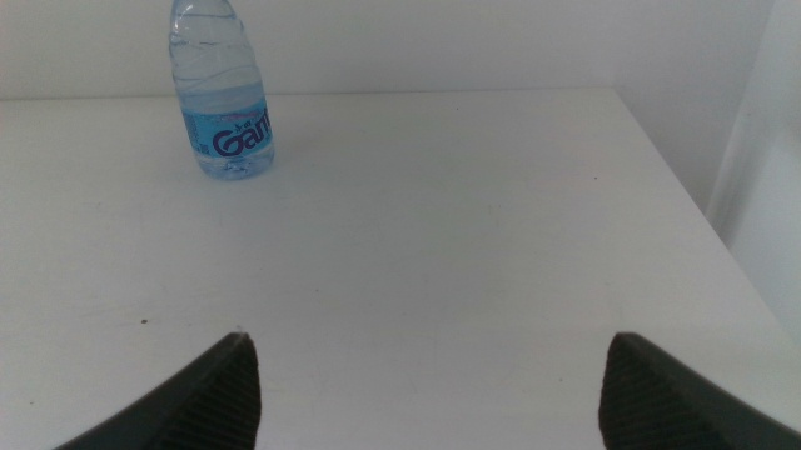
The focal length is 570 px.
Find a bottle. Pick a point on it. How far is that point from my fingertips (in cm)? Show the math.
Where the fingertips would meet: pixel (431, 374), depth ≈ 11.9 cm
Bottle: pixel (215, 69), depth ≈ 42.5 cm
Forward = object depth - fingertip depth = 42.5 - 11.9 = 30.6 cm
Right of the fingertips ≈ -14.4 cm
Down from the fingertips ≈ -14.7 cm
Straight-line distance = √(forward² + right² + down²) = √(30.6² + (-14.4)² + (-14.7)²) = 36.9 cm
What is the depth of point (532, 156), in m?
0.493
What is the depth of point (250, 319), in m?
0.336
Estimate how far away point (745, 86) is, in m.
0.612
